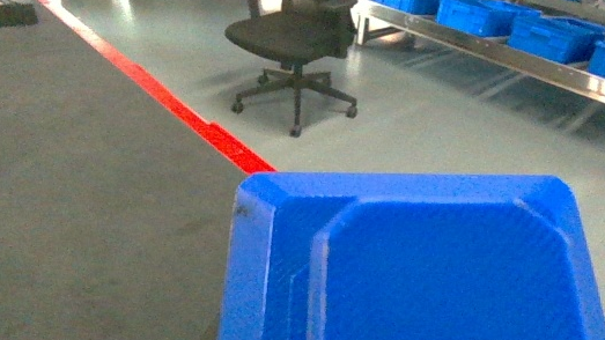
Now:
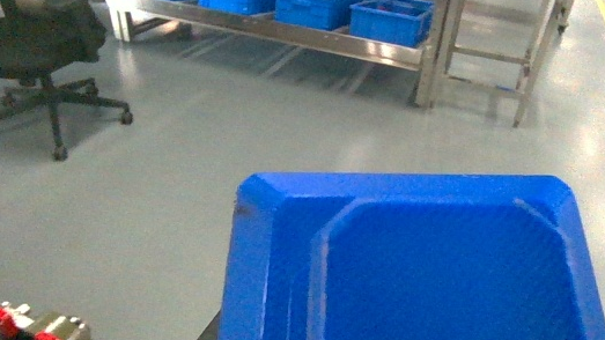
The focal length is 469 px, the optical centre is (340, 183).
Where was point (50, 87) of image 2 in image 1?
[299, 73]
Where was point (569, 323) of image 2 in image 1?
on the gripper
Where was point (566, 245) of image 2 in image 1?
on the gripper
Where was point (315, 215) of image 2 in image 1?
moved
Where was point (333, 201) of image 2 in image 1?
moved
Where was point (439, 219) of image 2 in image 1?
on the gripper
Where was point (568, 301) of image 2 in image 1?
on the gripper
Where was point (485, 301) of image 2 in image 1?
on the gripper
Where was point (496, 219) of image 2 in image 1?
on the gripper
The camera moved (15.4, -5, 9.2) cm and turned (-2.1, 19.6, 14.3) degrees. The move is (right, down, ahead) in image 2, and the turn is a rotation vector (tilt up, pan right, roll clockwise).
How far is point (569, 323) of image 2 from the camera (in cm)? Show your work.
Same point in image 1: it moves with the camera, so can't triangulate
Depth by eye ≈ 6.1 cm
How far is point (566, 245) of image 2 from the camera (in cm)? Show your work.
Same point in image 1: it moves with the camera, so can't triangulate
Depth by eye ≈ 6.2 cm
